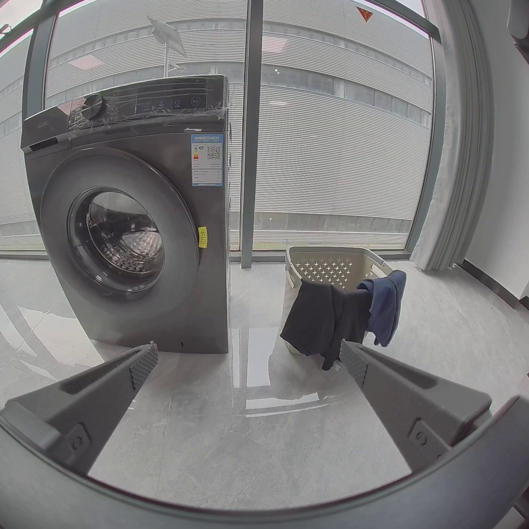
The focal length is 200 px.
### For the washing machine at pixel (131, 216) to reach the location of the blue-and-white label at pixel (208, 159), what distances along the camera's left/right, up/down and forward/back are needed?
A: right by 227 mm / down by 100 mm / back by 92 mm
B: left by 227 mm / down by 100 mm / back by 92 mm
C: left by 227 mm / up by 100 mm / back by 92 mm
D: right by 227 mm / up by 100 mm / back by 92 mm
D

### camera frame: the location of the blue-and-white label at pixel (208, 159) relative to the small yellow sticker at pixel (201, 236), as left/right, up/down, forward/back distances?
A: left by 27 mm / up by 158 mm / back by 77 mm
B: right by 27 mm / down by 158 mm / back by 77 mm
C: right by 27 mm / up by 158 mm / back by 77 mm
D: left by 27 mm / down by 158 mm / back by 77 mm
C

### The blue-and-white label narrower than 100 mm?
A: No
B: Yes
B

